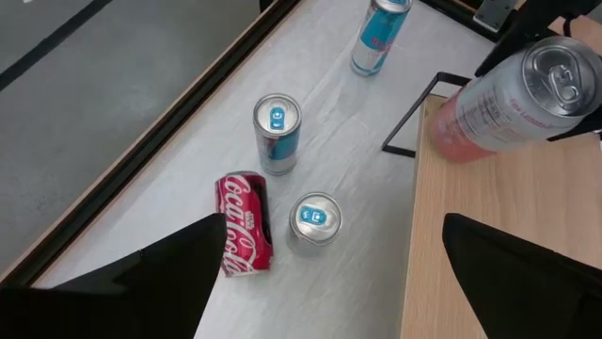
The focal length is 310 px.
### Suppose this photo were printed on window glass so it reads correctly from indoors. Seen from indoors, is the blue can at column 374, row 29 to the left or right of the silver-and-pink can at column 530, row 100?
left

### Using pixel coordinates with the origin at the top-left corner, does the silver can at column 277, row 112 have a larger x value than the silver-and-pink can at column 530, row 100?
no

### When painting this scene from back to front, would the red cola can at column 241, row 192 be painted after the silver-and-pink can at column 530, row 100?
no

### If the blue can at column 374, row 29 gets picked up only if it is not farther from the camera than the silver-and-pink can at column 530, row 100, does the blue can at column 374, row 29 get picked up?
no

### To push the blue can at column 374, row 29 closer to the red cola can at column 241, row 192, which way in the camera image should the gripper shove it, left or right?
left

